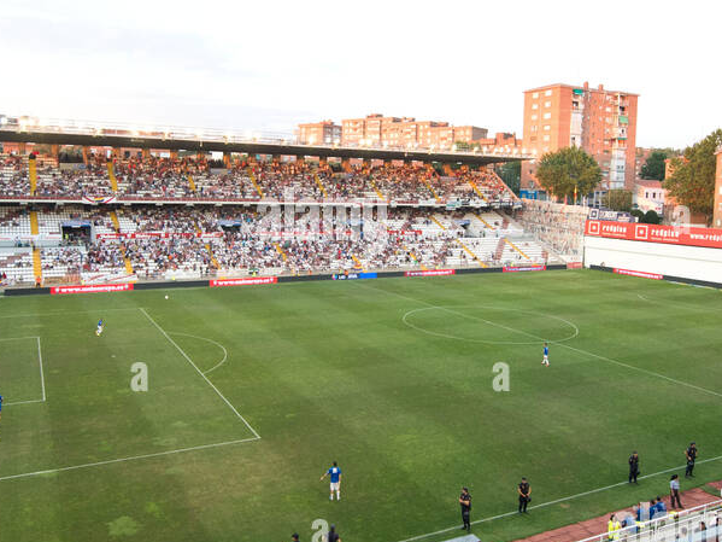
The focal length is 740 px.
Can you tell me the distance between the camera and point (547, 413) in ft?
78.6

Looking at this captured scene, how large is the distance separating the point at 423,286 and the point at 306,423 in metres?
30.5

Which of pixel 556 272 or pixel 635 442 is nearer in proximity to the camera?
pixel 635 442

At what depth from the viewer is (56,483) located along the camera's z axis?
18.0 m

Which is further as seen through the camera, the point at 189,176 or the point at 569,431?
the point at 189,176

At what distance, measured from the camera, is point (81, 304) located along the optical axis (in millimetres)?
43201

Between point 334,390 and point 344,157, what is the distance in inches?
1994

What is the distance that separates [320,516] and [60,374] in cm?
1534

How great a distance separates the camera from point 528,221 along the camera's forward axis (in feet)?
241

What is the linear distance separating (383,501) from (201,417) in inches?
316

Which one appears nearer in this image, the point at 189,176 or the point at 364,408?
the point at 364,408

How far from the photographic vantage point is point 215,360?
30.2 m

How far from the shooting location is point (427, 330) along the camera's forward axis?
36893 millimetres

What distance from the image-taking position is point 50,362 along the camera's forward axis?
29400 millimetres

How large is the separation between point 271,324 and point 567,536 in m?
24.0

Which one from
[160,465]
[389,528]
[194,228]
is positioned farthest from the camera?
[194,228]

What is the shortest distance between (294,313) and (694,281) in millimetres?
30327

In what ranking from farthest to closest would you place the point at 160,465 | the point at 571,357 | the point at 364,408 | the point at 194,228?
the point at 194,228, the point at 571,357, the point at 364,408, the point at 160,465

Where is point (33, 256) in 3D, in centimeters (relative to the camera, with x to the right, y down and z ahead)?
(-2305, -102, 5083)

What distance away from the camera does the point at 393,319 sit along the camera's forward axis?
39.7 m

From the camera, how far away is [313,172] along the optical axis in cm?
7157

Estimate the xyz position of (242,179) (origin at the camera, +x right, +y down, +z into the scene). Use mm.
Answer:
(-10738, -8245, 66339)

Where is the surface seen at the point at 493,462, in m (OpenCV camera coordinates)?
(3.47, 5.08, 19.83)
